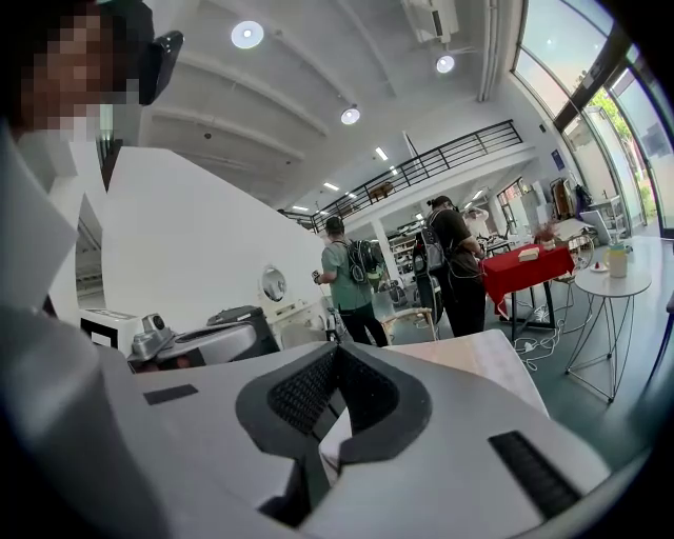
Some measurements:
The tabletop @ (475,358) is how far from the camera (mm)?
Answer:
about 453mm
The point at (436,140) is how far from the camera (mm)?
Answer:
about 3725mm
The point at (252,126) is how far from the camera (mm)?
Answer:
about 3772mm
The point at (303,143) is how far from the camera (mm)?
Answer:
about 5171mm
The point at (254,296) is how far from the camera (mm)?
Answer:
about 2226mm
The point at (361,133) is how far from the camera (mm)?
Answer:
about 4739mm
